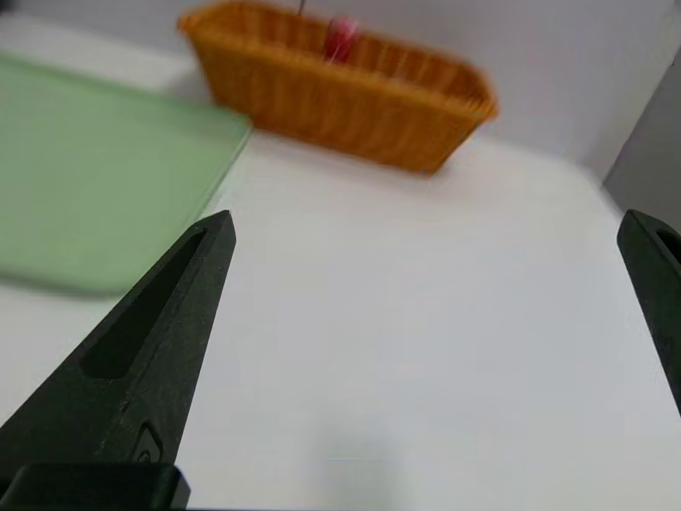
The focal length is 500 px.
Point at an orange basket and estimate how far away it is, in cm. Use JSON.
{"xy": [389, 108], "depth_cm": 43.7}
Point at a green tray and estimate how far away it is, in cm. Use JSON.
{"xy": [56, 168], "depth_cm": 33.7}
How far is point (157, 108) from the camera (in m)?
0.448
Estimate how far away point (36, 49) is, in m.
0.489
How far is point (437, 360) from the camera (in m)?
0.288
